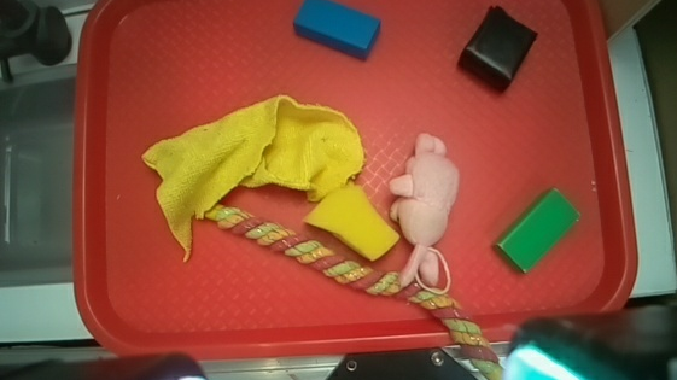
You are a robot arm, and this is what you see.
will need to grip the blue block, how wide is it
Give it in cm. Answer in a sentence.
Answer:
I'd say 3.4 centimetres.
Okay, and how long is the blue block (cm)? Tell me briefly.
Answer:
around 6.1 centimetres
